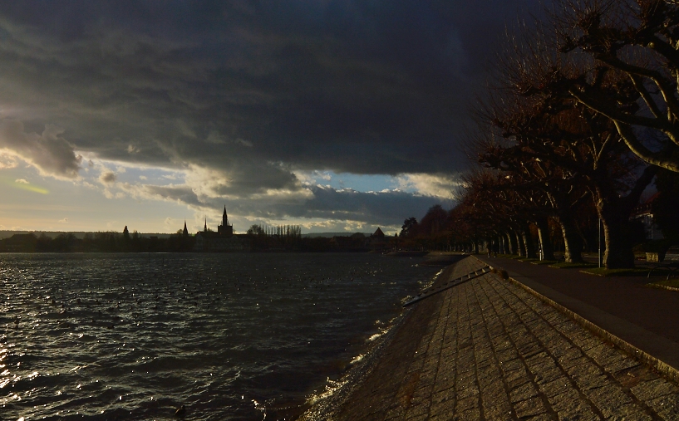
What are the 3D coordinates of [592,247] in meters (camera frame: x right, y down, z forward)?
(29.91, 4.38, 64.11)

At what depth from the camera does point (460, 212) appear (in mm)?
75897

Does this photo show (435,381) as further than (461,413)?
Yes

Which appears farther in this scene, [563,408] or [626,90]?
[626,90]

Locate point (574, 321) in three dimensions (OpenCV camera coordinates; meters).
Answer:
(4.11, 1.97, 9.46)

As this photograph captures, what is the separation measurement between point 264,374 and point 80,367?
20.2ft

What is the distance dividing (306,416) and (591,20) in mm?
13053

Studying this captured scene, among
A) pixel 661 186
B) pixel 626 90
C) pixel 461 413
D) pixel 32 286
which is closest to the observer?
pixel 461 413

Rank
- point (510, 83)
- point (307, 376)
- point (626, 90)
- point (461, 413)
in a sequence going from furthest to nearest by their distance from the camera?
point (510, 83) → point (626, 90) → point (307, 376) → point (461, 413)

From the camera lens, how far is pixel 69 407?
11898 mm

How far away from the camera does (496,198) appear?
135 feet

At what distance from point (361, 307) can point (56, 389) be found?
20.3 meters

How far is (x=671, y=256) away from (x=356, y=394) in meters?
32.4

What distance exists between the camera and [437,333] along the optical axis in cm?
1606

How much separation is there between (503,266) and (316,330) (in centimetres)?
1653

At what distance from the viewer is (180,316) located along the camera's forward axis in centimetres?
2770

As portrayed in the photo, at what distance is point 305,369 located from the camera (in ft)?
51.1

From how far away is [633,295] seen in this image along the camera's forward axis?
14263 millimetres

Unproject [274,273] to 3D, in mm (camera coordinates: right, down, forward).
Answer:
(-9619, 9267, 74678)

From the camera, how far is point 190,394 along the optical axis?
12.9 metres

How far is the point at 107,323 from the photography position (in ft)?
81.8

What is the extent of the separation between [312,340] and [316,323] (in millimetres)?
4493
